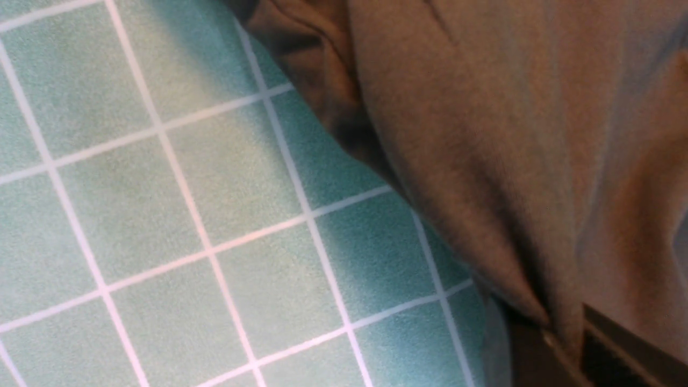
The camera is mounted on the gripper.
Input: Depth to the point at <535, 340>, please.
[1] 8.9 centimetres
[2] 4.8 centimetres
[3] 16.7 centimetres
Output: 1
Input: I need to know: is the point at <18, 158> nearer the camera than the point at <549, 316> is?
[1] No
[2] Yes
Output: 1
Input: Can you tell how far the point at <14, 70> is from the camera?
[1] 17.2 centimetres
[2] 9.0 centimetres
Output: 1
